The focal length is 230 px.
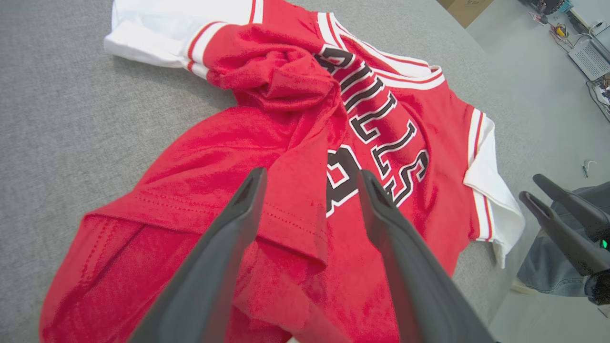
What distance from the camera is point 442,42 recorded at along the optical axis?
0.327 m

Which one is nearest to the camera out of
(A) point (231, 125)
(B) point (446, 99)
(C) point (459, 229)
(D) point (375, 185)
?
(D) point (375, 185)

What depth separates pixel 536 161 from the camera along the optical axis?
0.298 meters

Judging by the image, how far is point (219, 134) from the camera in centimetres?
14.3

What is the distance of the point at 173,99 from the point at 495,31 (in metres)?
2.181

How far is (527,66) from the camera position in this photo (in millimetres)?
1485

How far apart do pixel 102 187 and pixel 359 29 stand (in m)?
0.278

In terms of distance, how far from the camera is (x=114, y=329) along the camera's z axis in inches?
3.93

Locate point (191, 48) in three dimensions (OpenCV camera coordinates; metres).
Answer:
(-0.066, -0.069, 0.135)

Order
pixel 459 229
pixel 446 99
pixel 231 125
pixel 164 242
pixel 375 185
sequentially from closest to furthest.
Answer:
1. pixel 375 185
2. pixel 164 242
3. pixel 231 125
4. pixel 459 229
5. pixel 446 99

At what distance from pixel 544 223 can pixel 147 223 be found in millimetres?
295

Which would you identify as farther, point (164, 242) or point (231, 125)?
point (231, 125)

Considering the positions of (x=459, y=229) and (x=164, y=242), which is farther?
(x=459, y=229)

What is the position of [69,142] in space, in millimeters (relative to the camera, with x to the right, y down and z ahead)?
(-132, -13, 125)

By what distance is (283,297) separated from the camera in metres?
0.119

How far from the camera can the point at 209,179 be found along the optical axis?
0.423 ft

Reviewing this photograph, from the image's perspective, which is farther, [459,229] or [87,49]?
[459,229]

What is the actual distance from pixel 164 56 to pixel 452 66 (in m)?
0.338

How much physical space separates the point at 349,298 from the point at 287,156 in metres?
0.094

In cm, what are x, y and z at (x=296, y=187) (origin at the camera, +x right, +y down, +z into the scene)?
(-0.4, 1.3, 13.2)

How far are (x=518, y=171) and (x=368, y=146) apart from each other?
0.748 ft

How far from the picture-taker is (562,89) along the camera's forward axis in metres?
1.469

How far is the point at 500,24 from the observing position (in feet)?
5.199
